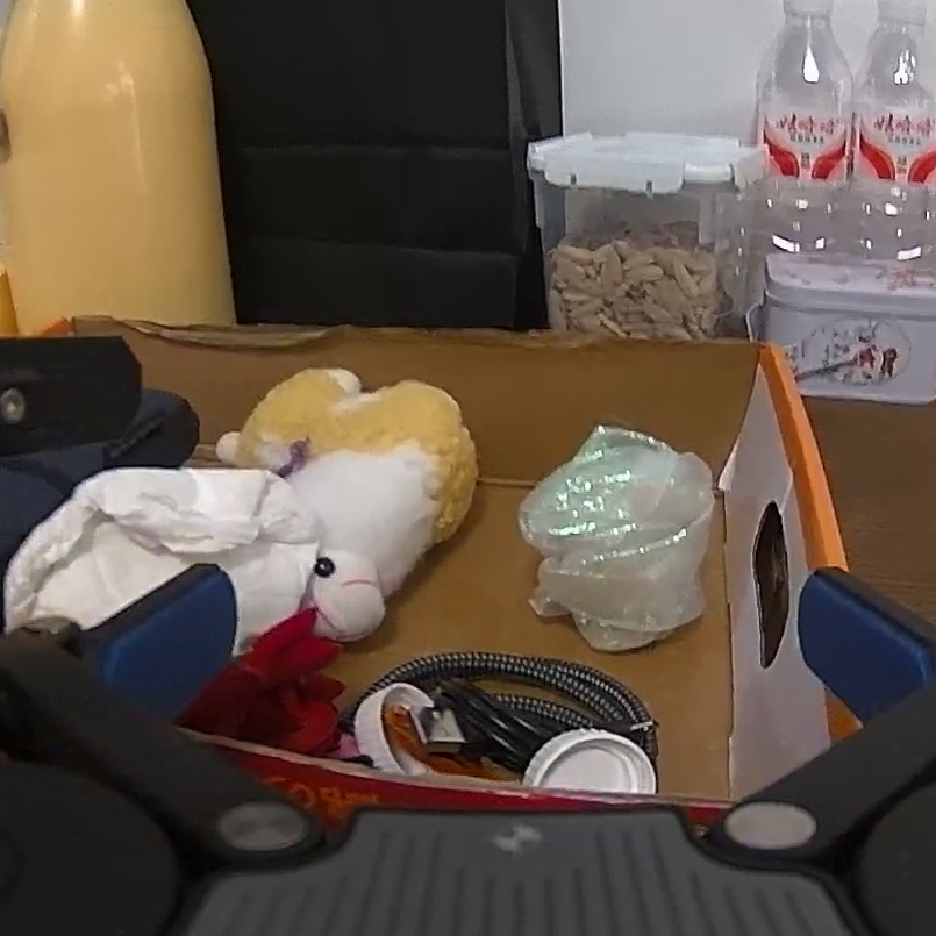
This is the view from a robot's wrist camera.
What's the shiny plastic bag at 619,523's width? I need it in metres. 0.057
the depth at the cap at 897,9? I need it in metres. 0.468
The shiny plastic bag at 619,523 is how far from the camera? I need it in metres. 0.254
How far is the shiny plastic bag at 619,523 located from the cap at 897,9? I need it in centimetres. 40.0
